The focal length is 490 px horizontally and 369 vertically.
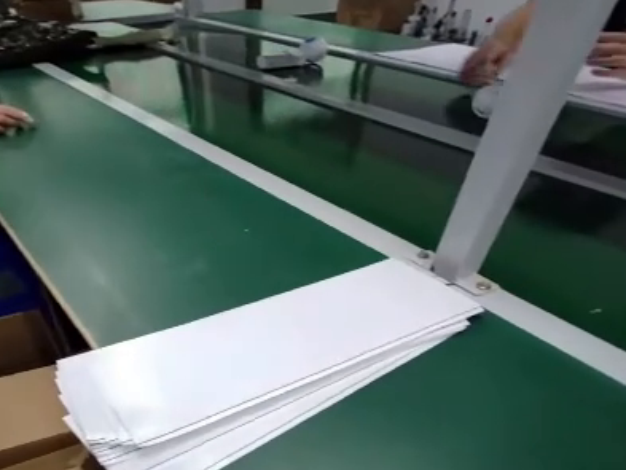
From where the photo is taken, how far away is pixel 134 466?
0.259 metres

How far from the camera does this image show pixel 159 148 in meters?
0.839

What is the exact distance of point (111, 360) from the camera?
0.338 metres

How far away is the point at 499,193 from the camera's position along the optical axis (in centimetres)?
42.2

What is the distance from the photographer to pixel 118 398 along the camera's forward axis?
0.983 ft

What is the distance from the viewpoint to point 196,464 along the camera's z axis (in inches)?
10.32

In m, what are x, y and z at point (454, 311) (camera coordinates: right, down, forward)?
(0.116, 0.082, 0.418)

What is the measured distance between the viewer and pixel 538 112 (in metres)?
0.388

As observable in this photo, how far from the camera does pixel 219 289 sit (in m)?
0.819

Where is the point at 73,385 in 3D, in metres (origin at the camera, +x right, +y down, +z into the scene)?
(-0.171, 0.136, 0.316)

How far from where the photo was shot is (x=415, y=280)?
0.458 metres

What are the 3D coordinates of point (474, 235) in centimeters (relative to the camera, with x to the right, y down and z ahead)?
(13.1, 0.5, 44.7)
